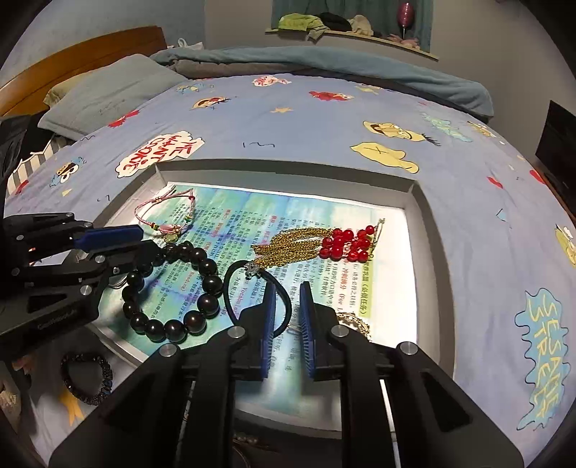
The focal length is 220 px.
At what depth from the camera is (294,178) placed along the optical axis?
0.669 ft

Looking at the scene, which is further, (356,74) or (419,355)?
(356,74)

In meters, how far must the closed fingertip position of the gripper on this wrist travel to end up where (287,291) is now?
0.017

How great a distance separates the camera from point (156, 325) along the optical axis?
11.6 centimetres

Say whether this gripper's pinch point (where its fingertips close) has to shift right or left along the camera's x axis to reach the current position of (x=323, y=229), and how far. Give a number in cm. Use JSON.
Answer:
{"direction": "right", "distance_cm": 3.1}

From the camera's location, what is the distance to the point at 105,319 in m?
0.125

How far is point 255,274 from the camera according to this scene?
0.156 m

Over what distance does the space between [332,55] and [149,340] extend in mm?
1116

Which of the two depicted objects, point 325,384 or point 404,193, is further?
point 404,193

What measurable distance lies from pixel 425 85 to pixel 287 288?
1.044 meters

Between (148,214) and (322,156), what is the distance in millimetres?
222

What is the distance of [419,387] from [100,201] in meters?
0.373

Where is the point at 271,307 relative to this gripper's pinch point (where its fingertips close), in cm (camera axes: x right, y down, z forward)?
(-0.8, -0.2, -2.8)

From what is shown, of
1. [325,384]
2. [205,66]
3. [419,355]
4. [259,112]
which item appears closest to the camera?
[419,355]

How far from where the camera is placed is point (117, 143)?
0.368m

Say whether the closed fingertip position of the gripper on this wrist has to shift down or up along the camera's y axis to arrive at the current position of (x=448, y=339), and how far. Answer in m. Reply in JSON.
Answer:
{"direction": "down", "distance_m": 0.018}

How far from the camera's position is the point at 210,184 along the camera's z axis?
0.760ft

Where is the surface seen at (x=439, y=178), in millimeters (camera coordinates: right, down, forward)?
(207, -77, 240)

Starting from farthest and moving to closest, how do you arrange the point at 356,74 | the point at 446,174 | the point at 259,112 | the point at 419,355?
the point at 356,74 → the point at 259,112 → the point at 446,174 → the point at 419,355

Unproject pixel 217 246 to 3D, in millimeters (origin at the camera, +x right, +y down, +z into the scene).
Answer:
(-55, 8, 176)

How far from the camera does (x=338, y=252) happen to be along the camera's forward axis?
15.9cm

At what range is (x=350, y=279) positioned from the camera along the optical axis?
149mm

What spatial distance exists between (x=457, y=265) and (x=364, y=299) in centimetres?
9.7

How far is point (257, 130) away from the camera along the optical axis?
1.141ft

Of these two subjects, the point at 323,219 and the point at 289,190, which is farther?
the point at 289,190

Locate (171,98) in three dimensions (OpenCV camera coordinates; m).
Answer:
(-0.400, -0.484, 0.593)

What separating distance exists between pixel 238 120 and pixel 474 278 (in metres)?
0.447
